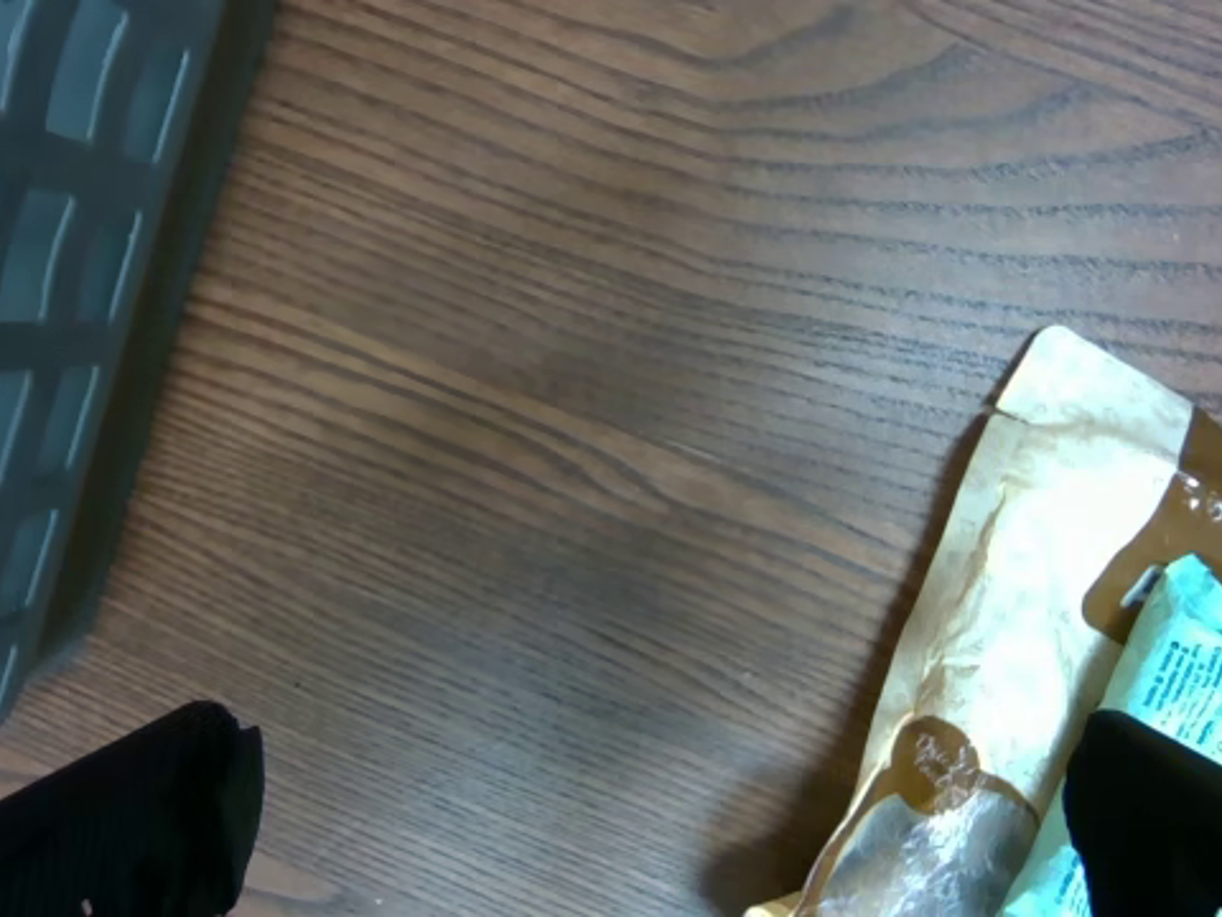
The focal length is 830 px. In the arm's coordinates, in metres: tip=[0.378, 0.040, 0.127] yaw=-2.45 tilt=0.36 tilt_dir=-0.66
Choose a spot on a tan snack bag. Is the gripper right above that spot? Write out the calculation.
Tan snack bag: pixel (1111, 485)
Where the gripper would land: (680, 532)
Offset right in the image ≈ 0.107 m
Offset up in the image ≈ 0.019 m
Image right, in the arm's axes = (cos(yaw), sin(yaw)) = (cos(-2.45), sin(-2.45)) = (-0.770, -0.638)
Image up, in the arm's axes = (-sin(yaw), cos(yaw)) = (0.638, -0.770)
Move = offset right × image right + offset up × image up = 0.107 × (-0.770, -0.638) + 0.019 × (0.638, -0.770) = (-0.070, -0.083) m
New position = tip + move = (0.378, 0.040) + (-0.070, -0.083) = (0.308, -0.043) m
Length of the move = √((-0.070)² + (-0.083)²) = 0.109 m
Lined up (within 0.02 m)? 0.109 ≥ 0.02, so no
